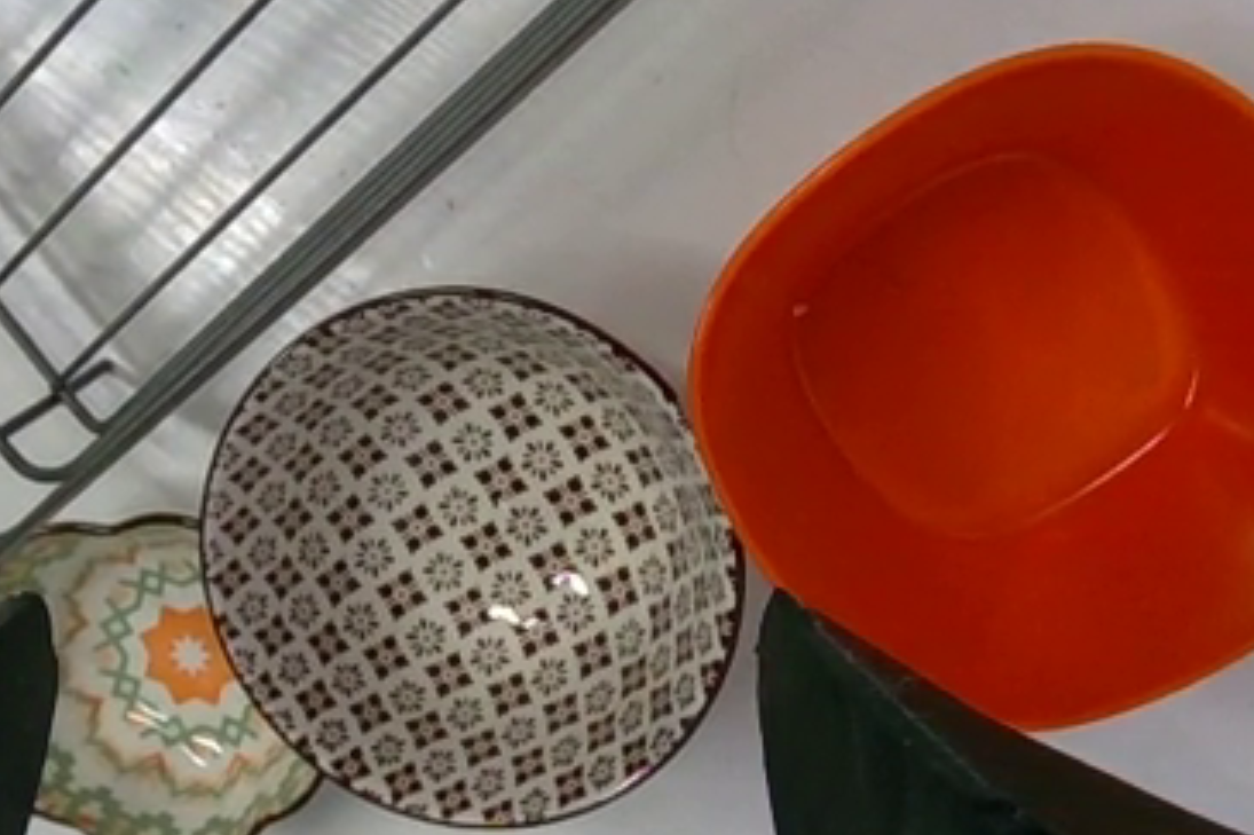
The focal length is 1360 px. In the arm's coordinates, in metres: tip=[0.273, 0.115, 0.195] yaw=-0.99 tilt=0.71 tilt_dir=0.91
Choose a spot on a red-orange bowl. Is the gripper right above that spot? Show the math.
Red-orange bowl: pixel (1056, 369)
Where the gripper would land: (621, 404)
Offset right in the picture ≈ 0.092 m
Offset up in the picture ≈ 0.009 m
Picture right, in the arm's axes = (cos(yaw), sin(yaw)) = (cos(-0.99), sin(-0.99)) = (0.549, -0.836)
Picture up, in the arm's axes = (-sin(yaw), cos(yaw)) = (0.836, 0.549)
Move = offset right × picture right + offset up × picture up = 0.092 × (0.549, -0.836) + 0.009 × (0.836, 0.549) = (0.058, -0.072) m
New position = tip + move = (0.273, 0.115) + (0.058, -0.072) = (0.331, 0.043) m
Distance to move = √(0.058² + (-0.072)²) = 0.092 m
Lined up (within 0.02 m)? 0.092 ≥ 0.02, so no
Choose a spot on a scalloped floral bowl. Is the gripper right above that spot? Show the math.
Scalloped floral bowl: pixel (128, 695)
Where the gripper would land: (621, 404)
Offset right in the picture ≈ -0.136 m
Offset up in the picture ≈ -0.090 m
Picture right, in the arm's axes = (cos(yaw), sin(yaw)) = (cos(-0.99), sin(-0.99)) = (0.549, -0.836)
Picture up, in the arm's axes = (-sin(yaw), cos(yaw)) = (0.836, 0.549)
Move = offset right × picture right + offset up × picture up = -0.136 × (0.549, -0.836) + (-0.090) × (0.836, 0.549) = (-0.150, 0.064) m
New position = tip + move = (0.273, 0.115) + (-0.150, 0.064) = (0.123, 0.179) m
Distance to move = √((-0.150)² + 0.064²) = 0.163 m
Lined up (within 0.02 m)? 0.163 ≥ 0.02, so no
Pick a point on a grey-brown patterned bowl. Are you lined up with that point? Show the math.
Grey-brown patterned bowl: pixel (472, 554)
Where the gripper would land: (621, 404)
Offset right in the picture ≈ -0.038 m
Offset up in the picture ≈ -0.042 m
Picture right, in the arm's axes = (cos(yaw), sin(yaw)) = (cos(-0.99), sin(-0.99)) = (0.549, -0.836)
Picture up, in the arm's axes = (-sin(yaw), cos(yaw)) = (0.836, 0.549)
Move = offset right × picture right + offset up × picture up = -0.038 × (0.549, -0.836) + (-0.042) × (0.836, 0.549) = (-0.056, 0.009) m
New position = tip + move = (0.273, 0.115) + (-0.056, 0.009) = (0.217, 0.124) m
Distance to move = √((-0.056)² + 0.009²) = 0.057 m
Lined up (within 0.02 m)? 0.057 ≥ 0.02, so no
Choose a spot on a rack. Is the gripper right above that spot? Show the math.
Rack: pixel (183, 97)
Where the gripper would land: (621, 404)
Offset right in the picture ≈ -0.113 m
Offset up in the picture ≈ 0.068 m
Picture right, in the arm's axes = (cos(yaw), sin(yaw)) = (cos(-0.99), sin(-0.99)) = (0.549, -0.836)
Picture up, in the arm's axes = (-sin(yaw), cos(yaw)) = (0.836, 0.549)
Move = offset right × picture right + offset up × picture up = -0.113 × (0.549, -0.836) + 0.068 × (0.836, 0.549) = (-0.005, 0.132) m
New position = tip + move = (0.273, 0.115) + (-0.005, 0.132) = (0.268, 0.247) m
Distance to move = √((-0.005)² + 0.132²) = 0.132 m
Lined up (within 0.02 m)? 0.132 ≥ 0.02, so no
